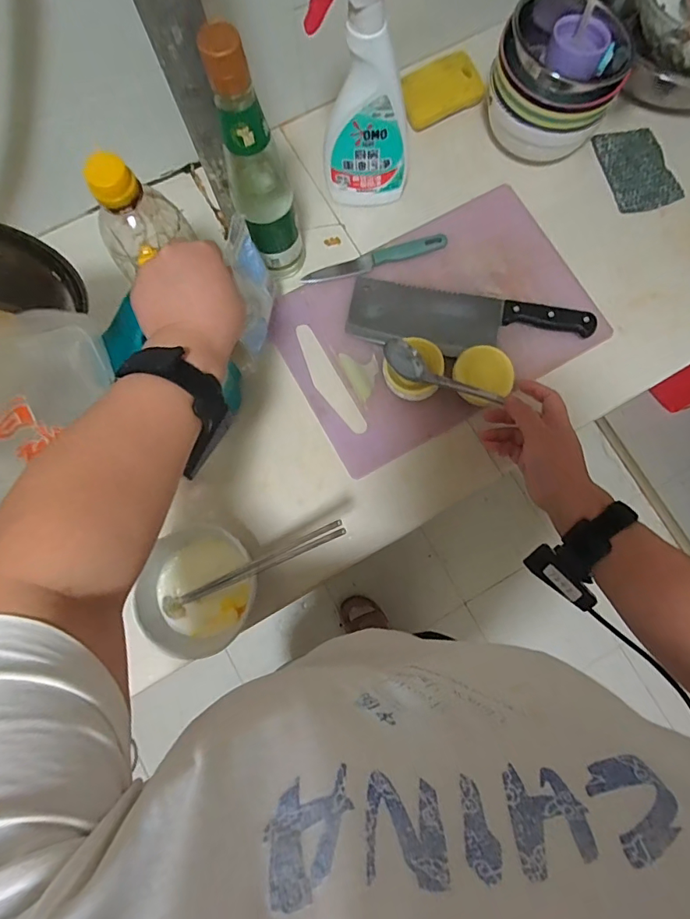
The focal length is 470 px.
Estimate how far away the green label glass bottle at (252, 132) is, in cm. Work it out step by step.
Edge pixels: (205, 23), (289, 274)
True size across the view ~ 26.5 cm
Size in pixels = sqrt((289 - 205)**2 + (274 - 23)**2) = 265 px
Distance from the camera = focal length * true size / size in pixels = 470 * 26.5 / 265 = 47.0 cm
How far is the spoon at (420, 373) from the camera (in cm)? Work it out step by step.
Edge pixels: (388, 340), (498, 405)
True size across the view ~ 14.2 cm
Size in pixels = sqrt((498 - 388)**2 + (405 - 340)**2) = 128 px
Distance from the camera = focal length * true size / size in pixels = 470 * 14.2 / 128 = 52.1 cm
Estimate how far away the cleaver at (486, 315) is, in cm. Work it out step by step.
Edge pixels: (351, 296), (592, 334)
True size across the view ~ 29.5 cm
Size in pixels = sqrt((592 - 351)**2 + (334 - 296)**2) = 244 px
Distance from the camera = focal length * true size / size in pixels = 470 * 29.5 / 244 = 56.8 cm
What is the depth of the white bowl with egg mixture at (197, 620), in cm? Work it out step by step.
Edge pixels: (196, 526), (196, 659)
True size across the view ~ 14.2 cm
Size in pixels = 659 - 526 = 133 px
Distance from the camera = focal length * true size / size in pixels = 470 * 14.2 / 133 = 50.2 cm
